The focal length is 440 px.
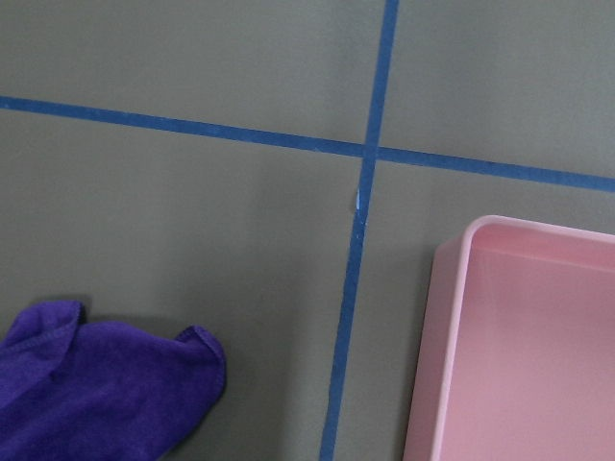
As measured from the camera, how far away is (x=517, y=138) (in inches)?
12.87

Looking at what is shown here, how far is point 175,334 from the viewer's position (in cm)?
33.6

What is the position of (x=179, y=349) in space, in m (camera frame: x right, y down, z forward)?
(-0.093, 0.086, 0.319)

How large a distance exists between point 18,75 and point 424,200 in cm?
33.2

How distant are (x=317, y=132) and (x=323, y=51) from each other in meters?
0.06

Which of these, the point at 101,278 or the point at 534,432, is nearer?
the point at 534,432

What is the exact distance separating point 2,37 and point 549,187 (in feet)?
1.44

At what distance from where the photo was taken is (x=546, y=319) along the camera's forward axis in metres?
0.31

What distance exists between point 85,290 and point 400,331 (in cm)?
24.0

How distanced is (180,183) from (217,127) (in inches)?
2.05

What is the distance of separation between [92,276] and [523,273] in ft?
1.05

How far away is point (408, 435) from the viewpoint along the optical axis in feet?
1.01

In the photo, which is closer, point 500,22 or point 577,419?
point 577,419

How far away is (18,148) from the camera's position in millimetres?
348

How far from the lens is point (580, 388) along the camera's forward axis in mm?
308

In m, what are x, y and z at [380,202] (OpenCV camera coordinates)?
(0.053, -0.020, 0.330)

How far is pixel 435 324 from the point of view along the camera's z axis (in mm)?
266

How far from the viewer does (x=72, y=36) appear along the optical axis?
0.35m

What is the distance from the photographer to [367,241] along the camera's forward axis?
1.080 ft

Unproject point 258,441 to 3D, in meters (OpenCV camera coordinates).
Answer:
(-0.037, 0.156, 0.327)

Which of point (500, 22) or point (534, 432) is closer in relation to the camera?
point (534, 432)
